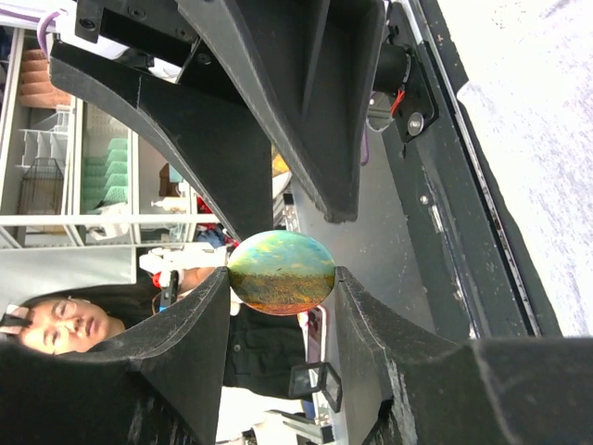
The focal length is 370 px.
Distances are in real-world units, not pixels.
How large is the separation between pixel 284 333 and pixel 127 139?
1843 millimetres

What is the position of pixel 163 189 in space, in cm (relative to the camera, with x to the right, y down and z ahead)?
(-88.8, -22.9, 238.0)

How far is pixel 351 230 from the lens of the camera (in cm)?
65.8

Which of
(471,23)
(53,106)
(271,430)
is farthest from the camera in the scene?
(53,106)

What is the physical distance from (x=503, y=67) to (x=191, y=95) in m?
0.337

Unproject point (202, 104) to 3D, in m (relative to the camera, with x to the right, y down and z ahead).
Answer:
(-0.045, -0.056, 0.170)

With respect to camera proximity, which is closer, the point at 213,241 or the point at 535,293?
the point at 535,293

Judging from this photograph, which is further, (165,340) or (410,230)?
(410,230)

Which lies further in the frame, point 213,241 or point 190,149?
point 213,241

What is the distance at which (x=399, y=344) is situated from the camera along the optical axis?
0.227ft

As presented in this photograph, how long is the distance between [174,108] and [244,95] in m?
0.063

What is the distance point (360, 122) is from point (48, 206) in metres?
2.621

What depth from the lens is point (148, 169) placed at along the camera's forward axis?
92.94 inches

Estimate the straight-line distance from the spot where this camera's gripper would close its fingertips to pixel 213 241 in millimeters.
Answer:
2285

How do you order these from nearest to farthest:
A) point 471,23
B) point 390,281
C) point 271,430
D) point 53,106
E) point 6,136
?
1. point 471,23
2. point 390,281
3. point 271,430
4. point 6,136
5. point 53,106

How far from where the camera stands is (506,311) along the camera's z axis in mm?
371

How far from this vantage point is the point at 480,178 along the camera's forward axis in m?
0.397

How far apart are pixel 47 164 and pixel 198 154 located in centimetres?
265.5

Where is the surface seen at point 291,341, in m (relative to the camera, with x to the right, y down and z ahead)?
(-0.024, 0.369, 1.147)

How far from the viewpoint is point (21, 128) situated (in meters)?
2.277

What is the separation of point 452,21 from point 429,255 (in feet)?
0.930

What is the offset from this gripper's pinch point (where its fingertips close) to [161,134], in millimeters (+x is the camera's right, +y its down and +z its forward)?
(-54, -58, 8)

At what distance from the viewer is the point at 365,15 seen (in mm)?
130

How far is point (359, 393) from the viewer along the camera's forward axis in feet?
0.279

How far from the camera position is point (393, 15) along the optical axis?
0.519 m

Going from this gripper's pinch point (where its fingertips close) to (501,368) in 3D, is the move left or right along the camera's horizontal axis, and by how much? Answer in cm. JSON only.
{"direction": "right", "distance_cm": 2.4}

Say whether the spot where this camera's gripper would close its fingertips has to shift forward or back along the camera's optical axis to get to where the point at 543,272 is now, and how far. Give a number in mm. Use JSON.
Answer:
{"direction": "forward", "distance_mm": 182}
